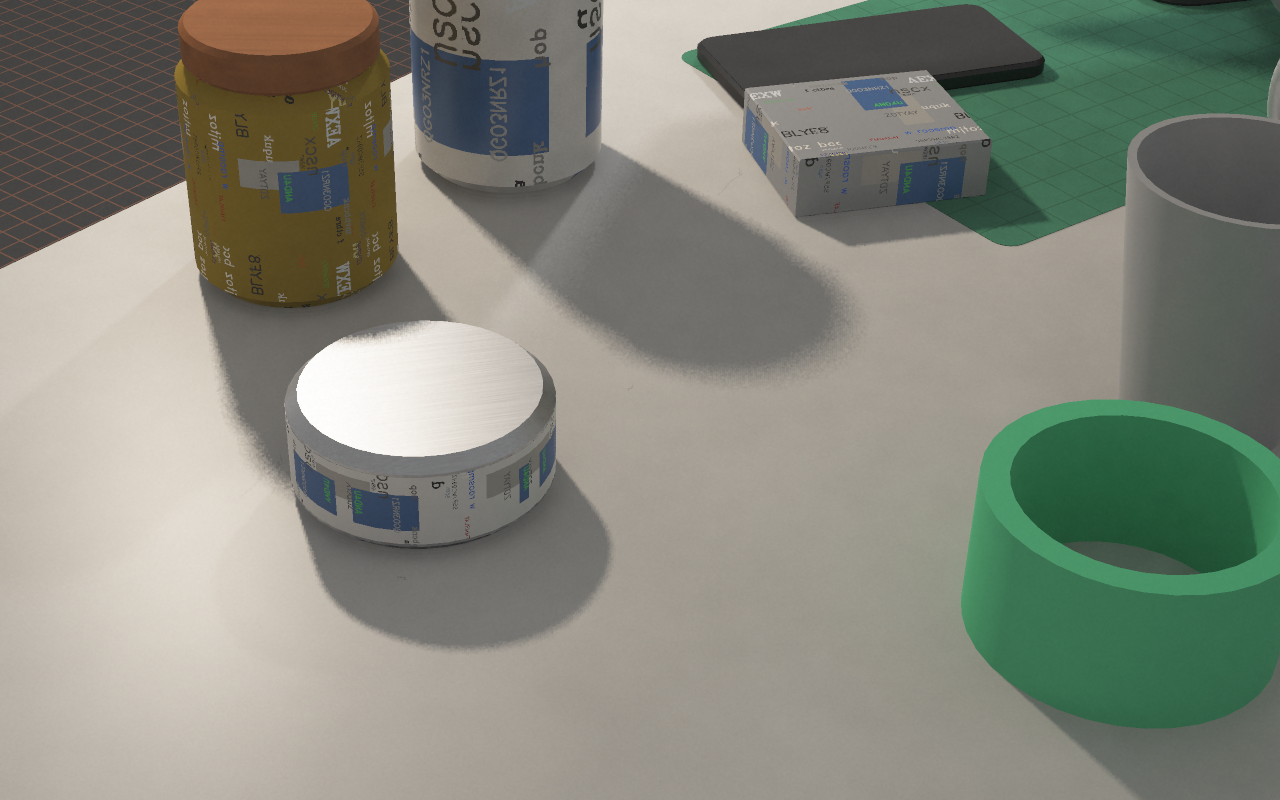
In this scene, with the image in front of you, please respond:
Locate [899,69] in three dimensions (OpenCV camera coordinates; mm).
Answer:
(116, -148, 896)

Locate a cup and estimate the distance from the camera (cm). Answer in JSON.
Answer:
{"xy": [1204, 270], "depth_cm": 61.8}

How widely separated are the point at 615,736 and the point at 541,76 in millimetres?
316

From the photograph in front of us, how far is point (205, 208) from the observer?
0.714 m

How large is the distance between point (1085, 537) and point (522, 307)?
226 mm

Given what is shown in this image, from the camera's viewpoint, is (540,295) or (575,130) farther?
(575,130)

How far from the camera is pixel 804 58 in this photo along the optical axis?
0.903m

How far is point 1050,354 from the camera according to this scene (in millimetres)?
718

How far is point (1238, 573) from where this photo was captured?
1.768ft

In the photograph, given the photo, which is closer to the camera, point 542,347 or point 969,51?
point 542,347

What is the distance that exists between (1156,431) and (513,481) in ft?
0.639

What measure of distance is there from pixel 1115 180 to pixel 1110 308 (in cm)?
10.4

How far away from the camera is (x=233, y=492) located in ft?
2.091

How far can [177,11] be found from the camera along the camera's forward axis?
2983mm

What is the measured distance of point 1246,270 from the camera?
612 millimetres

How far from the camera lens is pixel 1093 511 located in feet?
2.037

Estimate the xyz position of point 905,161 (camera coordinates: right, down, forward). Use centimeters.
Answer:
(10.5, -9.5, 79.5)

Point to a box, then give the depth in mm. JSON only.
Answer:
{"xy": [864, 143], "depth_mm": 795}

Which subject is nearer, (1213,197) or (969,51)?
(1213,197)
